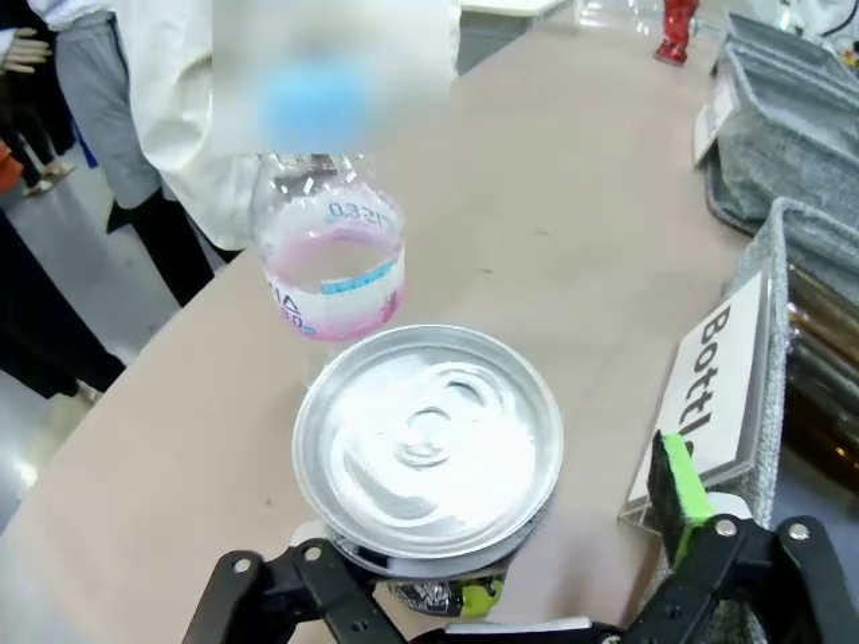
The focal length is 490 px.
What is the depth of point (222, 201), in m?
0.498
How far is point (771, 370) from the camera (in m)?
0.153
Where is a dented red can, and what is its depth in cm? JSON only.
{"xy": [677, 30], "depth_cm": 56.5}
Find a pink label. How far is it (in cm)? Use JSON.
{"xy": [332, 254], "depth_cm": 15.8}
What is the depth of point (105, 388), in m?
1.158
